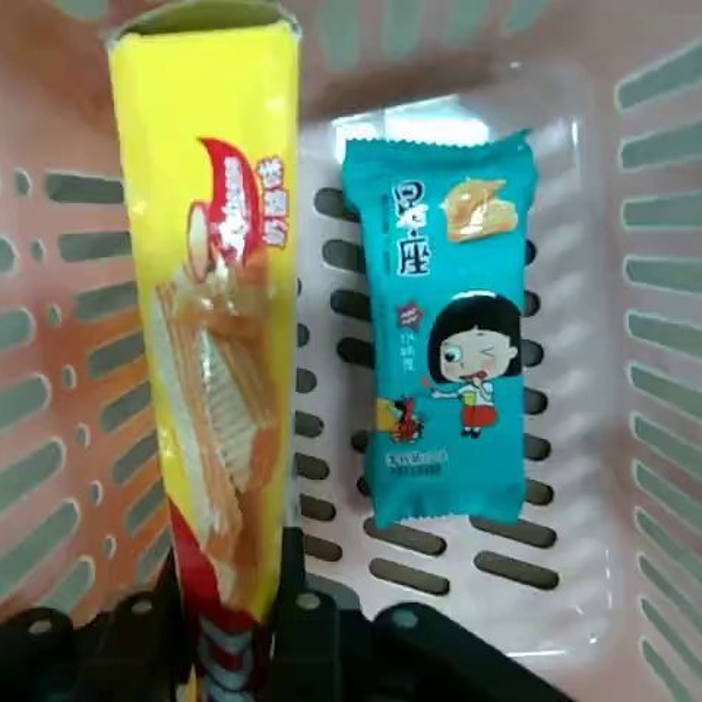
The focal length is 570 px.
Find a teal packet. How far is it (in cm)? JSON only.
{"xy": [442, 211], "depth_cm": 16.4}
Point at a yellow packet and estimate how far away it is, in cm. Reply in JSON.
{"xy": [205, 72], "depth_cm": 9.7}
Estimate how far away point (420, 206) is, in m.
0.165
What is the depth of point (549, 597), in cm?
22.2
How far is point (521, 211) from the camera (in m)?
0.163
